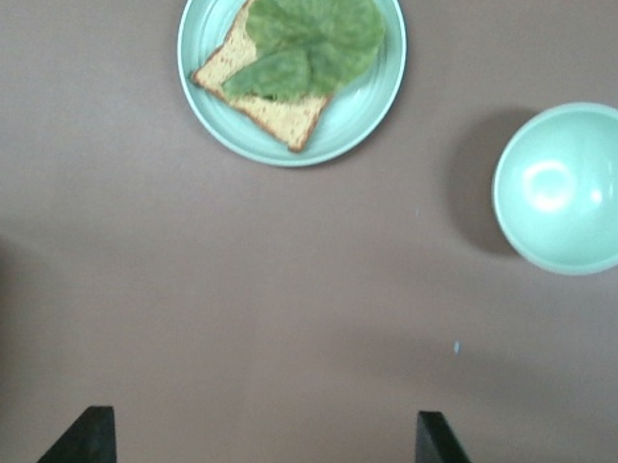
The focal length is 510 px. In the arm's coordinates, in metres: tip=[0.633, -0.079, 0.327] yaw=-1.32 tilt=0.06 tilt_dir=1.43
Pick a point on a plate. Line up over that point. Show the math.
Plate: at (210, 19)
Where the gripper would land: (307, 288)
Gap right in the picture ≈ -0.080 m
Gap up in the picture ≈ 0.248 m
Picture right, in the arm's axes = (cos(yaw), sin(yaw)) = (cos(-1.32), sin(-1.32)) = (0.248, -0.969)
Picture up, in the arm's axes = (-sin(yaw), cos(yaw)) = (0.969, 0.248)
Move = gap right * picture right + gap up * picture up = -0.080 * (0.248, -0.969) + 0.248 * (0.969, 0.248) = (0.220, 0.139) m
Target = tip + move = (0.633, -0.079) + (0.220, 0.139) = (0.853, 0.060) m
Length of the move = sqrt(0.220^2 + 0.139^2) = 0.260 m
Lined up already (within 0.02 m)? 0.260 >= 0.02, so no
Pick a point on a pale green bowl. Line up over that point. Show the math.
Pale green bowl: at (580, 187)
Where the gripper would land: (307, 288)
Gap right in the picture ≈ 0.244 m
Gap up in the picture ≈ 0.088 m
Picture right, in the arm's axes = (cos(yaw), sin(yaw)) = (cos(-1.32), sin(-1.32)) = (0.248, -0.969)
Picture up, in the arm's axes = (-sin(yaw), cos(yaw)) = (0.969, 0.248)
Move = gap right * picture right + gap up * picture up = 0.244 * (0.248, -0.969) + 0.088 * (0.969, 0.248) = (0.146, -0.215) m
Target = tip + move = (0.633, -0.079) + (0.146, -0.215) = (0.779, -0.294) m
Length of the move = sqrt(0.146^2 + (-0.215)^2) = 0.260 m
Lined up already (within 0.02 m)? 0.260 >= 0.02, so no
